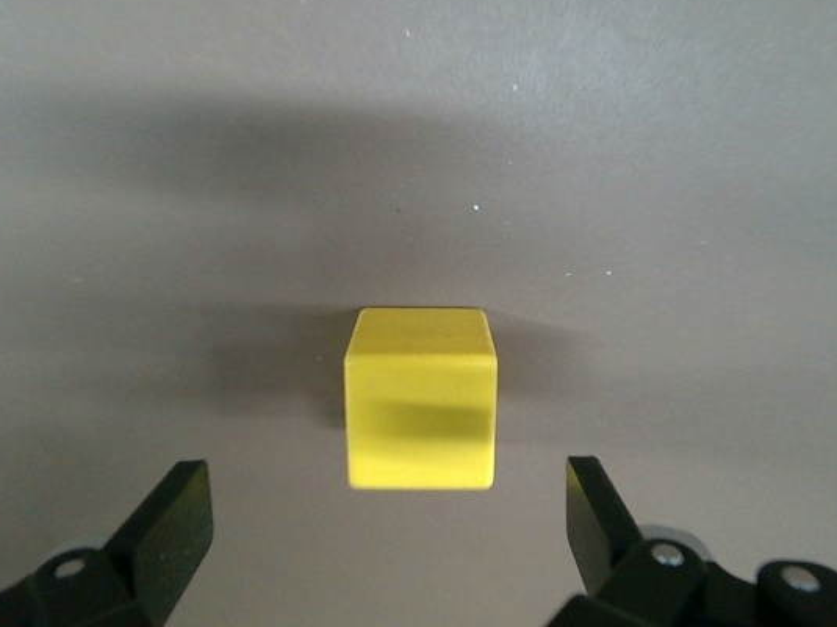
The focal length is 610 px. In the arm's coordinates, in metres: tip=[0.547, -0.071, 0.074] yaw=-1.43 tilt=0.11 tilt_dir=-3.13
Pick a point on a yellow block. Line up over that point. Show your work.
Yellow block: at (420, 365)
Going straight down, the gripper lands at: (397, 409)
Offset right in the image ≈ 0.007 m
Offset up in the image ≈ 0.015 m
Image right, in the arm's axes = (cos(yaw), sin(yaw)) = (cos(-1.43), sin(-1.43)) = (0.140, -0.990)
Image up, in the arm's axes = (-sin(yaw), cos(yaw)) = (0.990, 0.140)
Move = offset right × image right + offset up × image up = 0.007 × (0.140, -0.990) + 0.015 × (0.990, 0.140) = (0.016, -0.005) m
New position = tip + move = (0.547, -0.071) + (0.016, -0.005) = (0.563, -0.076) m
Length of the move = √(0.016² + (-0.005)²) = 0.017 m
Lined up before moving (within 0.02 m)? 0.017 < 0.02, so yes
